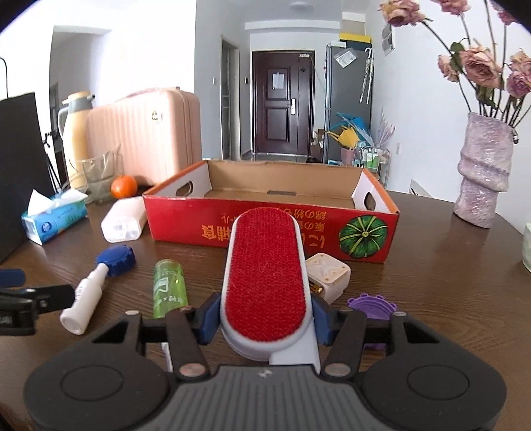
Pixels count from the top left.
If I poke the purple lid on its left side, will it slide toward the centre of the photo?
no
Which side edge, right or left, would the red cardboard box @ [185, 222] leave the frame through if it took the shortest horizontal path out?
left
